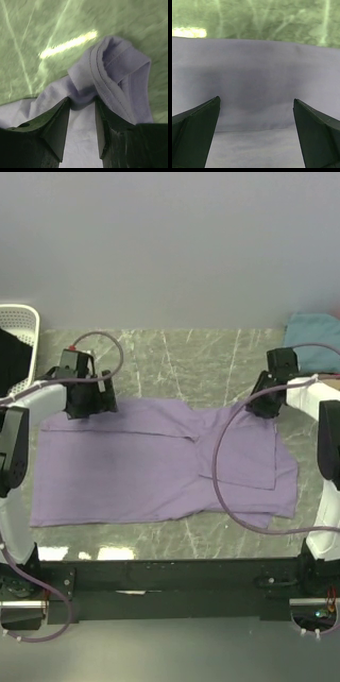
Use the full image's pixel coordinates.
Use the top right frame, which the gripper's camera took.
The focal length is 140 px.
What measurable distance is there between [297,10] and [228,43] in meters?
0.085

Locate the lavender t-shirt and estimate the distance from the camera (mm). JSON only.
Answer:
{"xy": [262, 80], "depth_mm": 165}

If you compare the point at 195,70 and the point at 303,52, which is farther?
the point at 303,52

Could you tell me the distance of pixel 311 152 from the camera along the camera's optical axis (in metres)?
0.094

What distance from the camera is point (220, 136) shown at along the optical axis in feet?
0.576

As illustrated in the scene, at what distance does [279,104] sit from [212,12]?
0.420ft

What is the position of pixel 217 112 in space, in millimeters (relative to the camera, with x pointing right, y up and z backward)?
(-40, -30, -143)

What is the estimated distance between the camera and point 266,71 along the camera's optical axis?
0.163 meters

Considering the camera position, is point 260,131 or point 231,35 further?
point 260,131

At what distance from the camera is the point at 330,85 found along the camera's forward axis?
0.616 ft

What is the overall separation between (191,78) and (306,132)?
0.124 meters

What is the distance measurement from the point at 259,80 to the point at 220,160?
0.122 meters

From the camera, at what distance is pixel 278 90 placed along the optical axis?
0.567 ft

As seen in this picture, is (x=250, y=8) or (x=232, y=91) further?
(x=232, y=91)

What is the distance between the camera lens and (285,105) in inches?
7.13

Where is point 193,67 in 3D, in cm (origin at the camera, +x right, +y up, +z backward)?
(-6.5, 1.8, -14.4)

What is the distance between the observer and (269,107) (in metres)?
0.177

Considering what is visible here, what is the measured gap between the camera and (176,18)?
129 millimetres
